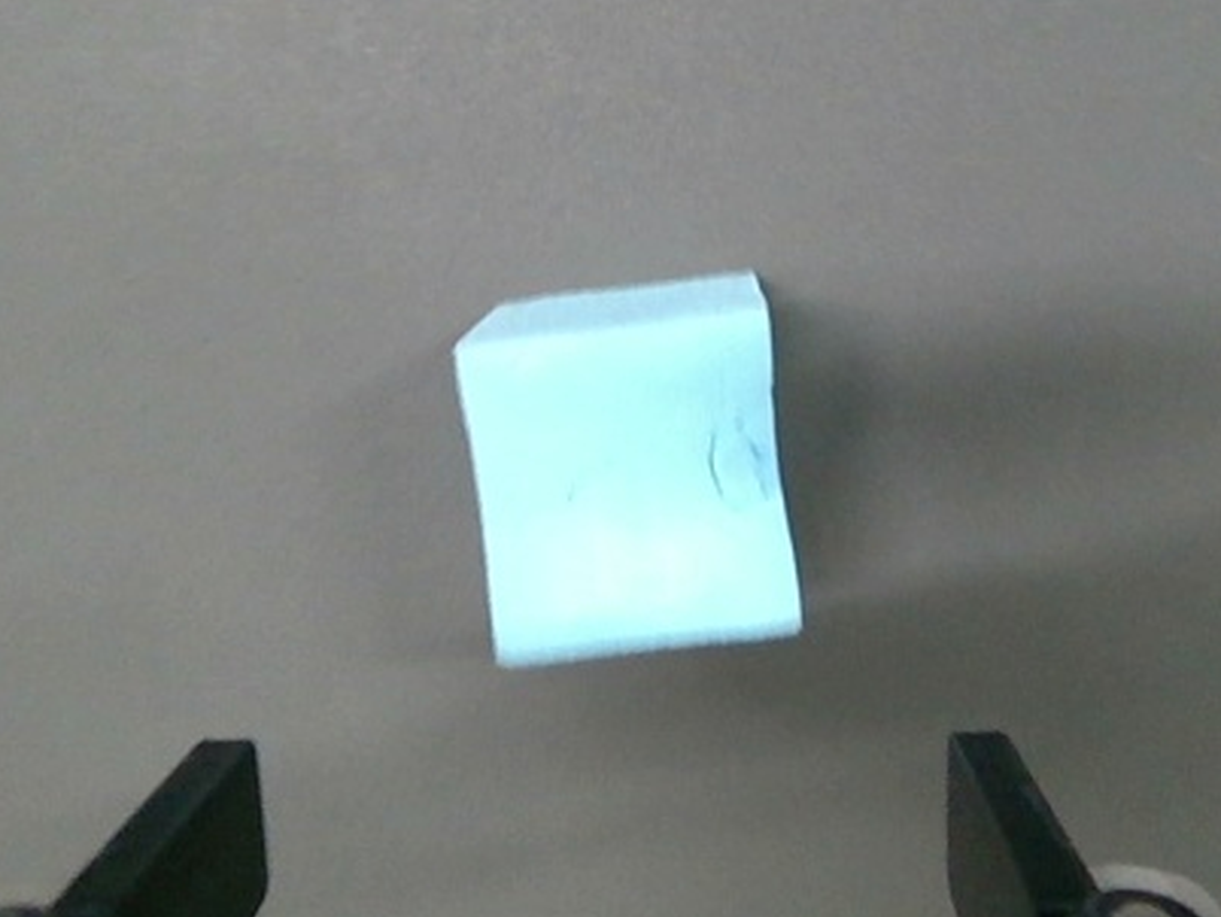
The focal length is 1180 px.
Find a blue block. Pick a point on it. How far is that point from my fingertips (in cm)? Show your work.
Where the fingertips would meet: at (609, 813), depth ~ 16.4 cm
Blue block: at (630, 475), depth ~ 20.1 cm
Ahead = object depth - fingertip depth = 20.1 - 16.4 = 3.7 cm
Right of the fingertips ~ 0.1 cm
Down from the fingertips ~ -4.4 cm
Straight-line distance = sqrt(ahead**2 + right**2 + down**2) = sqrt(3.7**2 + 0.1**2 + (-4.4)**2) = 5.7 cm
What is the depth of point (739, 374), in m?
0.198
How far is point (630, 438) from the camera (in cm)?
20.0
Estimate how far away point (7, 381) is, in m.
0.274
